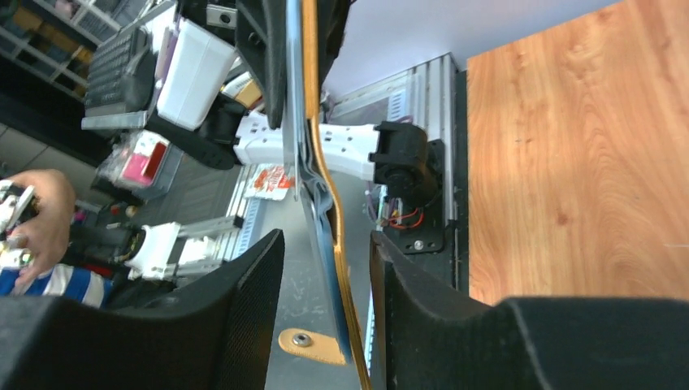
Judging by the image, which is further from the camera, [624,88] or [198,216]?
[198,216]

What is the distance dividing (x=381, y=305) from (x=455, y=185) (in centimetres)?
47.7

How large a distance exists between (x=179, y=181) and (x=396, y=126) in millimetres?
3141

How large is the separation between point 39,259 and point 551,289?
94.6 cm

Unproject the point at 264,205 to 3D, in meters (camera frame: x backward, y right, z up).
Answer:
(-0.815, -0.179, -0.030)

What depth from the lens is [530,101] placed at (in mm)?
527

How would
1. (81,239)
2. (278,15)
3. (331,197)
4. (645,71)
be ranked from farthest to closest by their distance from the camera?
(81,239), (645,71), (278,15), (331,197)

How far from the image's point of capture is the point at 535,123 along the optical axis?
506 mm

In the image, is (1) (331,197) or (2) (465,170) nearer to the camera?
(1) (331,197)

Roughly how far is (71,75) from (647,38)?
4871 mm

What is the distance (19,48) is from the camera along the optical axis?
3.525 meters

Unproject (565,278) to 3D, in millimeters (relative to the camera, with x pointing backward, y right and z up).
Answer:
(-394, 256, -97)

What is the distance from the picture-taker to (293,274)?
2.149 ft

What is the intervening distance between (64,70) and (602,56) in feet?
15.860

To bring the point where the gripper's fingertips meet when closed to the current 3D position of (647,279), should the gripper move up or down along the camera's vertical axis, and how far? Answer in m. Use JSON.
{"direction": "down", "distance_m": 0.068}

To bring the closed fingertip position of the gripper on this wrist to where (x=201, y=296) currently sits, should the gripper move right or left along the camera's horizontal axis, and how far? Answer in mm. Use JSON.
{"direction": "left", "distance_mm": 25}

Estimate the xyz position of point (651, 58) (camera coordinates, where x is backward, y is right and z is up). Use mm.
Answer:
(-451, 403, 175)

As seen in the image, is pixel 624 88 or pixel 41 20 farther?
pixel 41 20

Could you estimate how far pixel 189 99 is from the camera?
40.0 cm

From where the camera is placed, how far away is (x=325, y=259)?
0.374ft

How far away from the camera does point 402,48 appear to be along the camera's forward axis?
0.691m

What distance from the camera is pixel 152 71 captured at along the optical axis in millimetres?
515

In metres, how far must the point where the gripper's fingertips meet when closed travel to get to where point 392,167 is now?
0.310

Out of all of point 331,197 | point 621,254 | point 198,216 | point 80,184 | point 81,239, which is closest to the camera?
point 331,197

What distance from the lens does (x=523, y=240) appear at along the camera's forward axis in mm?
441

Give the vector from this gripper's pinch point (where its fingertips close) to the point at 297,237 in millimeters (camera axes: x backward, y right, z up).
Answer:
(-547, -80, -69)

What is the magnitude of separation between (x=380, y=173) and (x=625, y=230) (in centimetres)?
28.2
